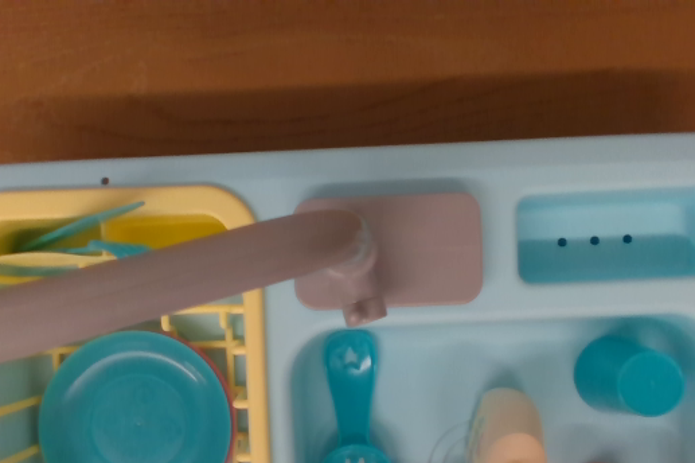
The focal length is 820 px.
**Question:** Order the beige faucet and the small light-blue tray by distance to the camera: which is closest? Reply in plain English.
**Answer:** The beige faucet is closer.

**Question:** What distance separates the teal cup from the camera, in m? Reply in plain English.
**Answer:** Estimated at 0.383 m.

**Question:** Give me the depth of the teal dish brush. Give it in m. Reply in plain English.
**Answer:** Maybe 0.430 m.

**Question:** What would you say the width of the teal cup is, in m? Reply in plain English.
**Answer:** About 0.033 m across.

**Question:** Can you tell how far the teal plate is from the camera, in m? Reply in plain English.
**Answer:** Estimated at 0.428 m.

